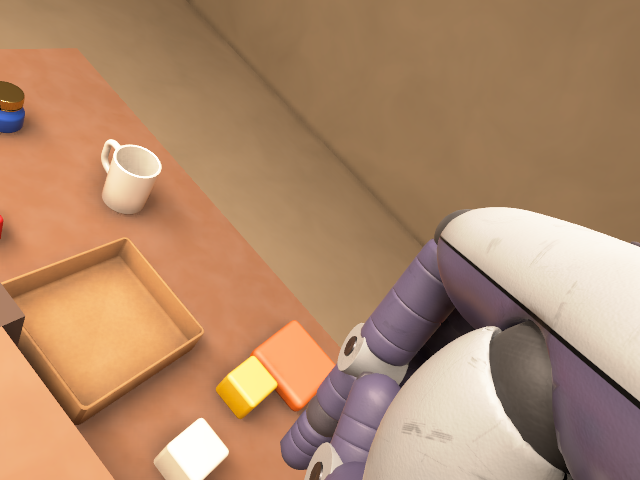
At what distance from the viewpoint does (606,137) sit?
1.996 m

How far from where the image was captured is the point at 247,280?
0.803 m

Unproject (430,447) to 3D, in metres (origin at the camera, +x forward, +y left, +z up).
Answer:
(0.078, -0.018, -0.034)

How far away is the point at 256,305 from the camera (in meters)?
0.780

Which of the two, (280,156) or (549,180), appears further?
(280,156)

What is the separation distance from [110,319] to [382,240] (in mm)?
1942

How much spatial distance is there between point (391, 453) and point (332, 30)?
2687mm

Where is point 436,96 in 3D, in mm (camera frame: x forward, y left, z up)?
(2327, -573, 706)

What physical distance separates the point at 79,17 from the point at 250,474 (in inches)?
95.44

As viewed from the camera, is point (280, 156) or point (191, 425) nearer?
point (191, 425)

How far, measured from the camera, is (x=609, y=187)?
2050mm

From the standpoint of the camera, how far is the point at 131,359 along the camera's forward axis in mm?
609

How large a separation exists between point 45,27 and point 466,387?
2.575m

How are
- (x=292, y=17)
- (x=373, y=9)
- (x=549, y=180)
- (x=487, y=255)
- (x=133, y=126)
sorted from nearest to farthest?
(x=487, y=255) < (x=133, y=126) < (x=549, y=180) < (x=373, y=9) < (x=292, y=17)

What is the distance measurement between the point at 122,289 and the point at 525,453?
0.668 metres

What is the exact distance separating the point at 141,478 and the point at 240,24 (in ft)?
9.101

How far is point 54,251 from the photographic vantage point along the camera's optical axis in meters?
0.652

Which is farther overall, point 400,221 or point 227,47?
point 227,47

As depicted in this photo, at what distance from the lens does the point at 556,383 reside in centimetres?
6.9

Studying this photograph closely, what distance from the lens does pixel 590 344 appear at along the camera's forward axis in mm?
65

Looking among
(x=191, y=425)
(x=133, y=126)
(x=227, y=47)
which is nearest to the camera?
(x=191, y=425)

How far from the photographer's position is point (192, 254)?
775 mm

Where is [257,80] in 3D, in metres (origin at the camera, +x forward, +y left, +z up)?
(2.826, 0.373, 0.953)
